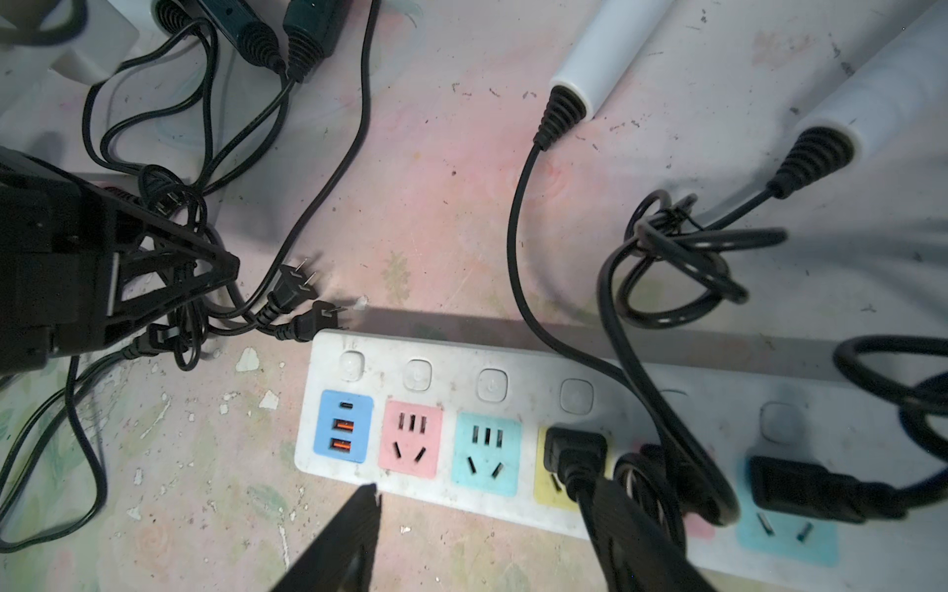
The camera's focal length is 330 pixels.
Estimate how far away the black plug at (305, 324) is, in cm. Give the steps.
Physical size: about 4.6 cm
Edges: (277, 338), (341, 307)
Apparent size = sqrt((341 - 277)^2 + (338 - 307)^2) = 71 px
Distance from the camera = focal length * physical size / apparent size = 330 * 4.6 / 71 = 21.4 cm
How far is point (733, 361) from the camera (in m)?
0.17
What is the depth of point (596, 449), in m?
0.15
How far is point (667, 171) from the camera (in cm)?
19.5
